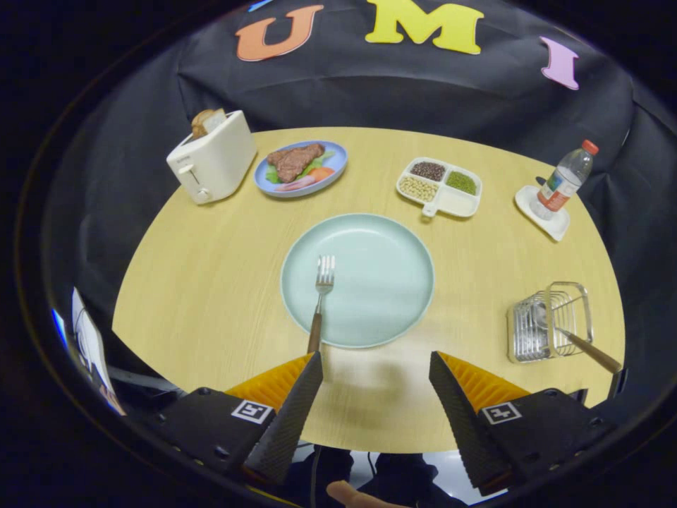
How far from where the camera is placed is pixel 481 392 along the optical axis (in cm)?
7.1

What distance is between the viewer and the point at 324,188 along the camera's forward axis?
1.450 feet

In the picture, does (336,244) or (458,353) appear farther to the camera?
(336,244)

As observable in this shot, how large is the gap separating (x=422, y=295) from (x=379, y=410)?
18.7 cm

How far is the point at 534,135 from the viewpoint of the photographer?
45.9 cm

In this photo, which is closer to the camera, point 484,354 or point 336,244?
point 484,354

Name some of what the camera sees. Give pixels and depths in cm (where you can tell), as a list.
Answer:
- plate [379,283]: 30.6 cm
- wooden table [210,283]: 34.4 cm
- white toaster [212,160]: 34.0 cm
- white coaster [542,211]: 31.3 cm
- water bottle [565,181]

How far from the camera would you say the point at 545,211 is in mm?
306

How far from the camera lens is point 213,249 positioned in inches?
15.26

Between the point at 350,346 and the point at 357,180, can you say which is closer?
the point at 350,346

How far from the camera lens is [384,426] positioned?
0.197 m

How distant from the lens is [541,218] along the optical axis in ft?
1.052

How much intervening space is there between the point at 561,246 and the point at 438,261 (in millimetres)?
287

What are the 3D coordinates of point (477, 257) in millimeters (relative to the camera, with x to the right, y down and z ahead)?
(217, 5, 312)

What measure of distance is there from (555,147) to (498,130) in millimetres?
261

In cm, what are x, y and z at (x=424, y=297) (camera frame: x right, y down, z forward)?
(10.9, 6.5, 27.4)

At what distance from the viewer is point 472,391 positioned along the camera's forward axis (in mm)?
74

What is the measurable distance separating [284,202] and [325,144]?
0.211 metres
